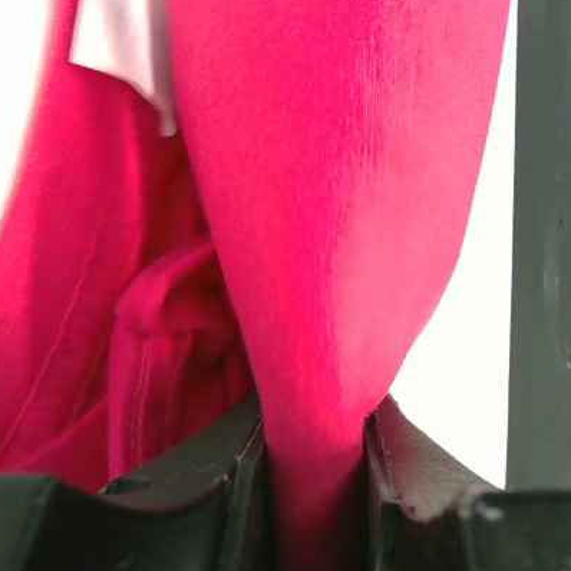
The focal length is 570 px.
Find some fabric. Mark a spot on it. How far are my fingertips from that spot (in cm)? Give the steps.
Where the fingertips would meet: at (326, 382), depth ≈ 14.9 cm
Fabric: at (337, 88), depth ≈ 8.8 cm
Ahead = object depth − fingertip depth = 8.8 − 14.9 = -6.1 cm
Right of the fingertips ≈ 0.4 cm
Down from the fingertips ≈ -5.3 cm
Total distance = √(ahead² + right² + down²) = √((-6.1)² + 0.4² + (-5.3)²) = 8.1 cm
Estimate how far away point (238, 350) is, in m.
0.127
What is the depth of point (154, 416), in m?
0.117
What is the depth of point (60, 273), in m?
0.112
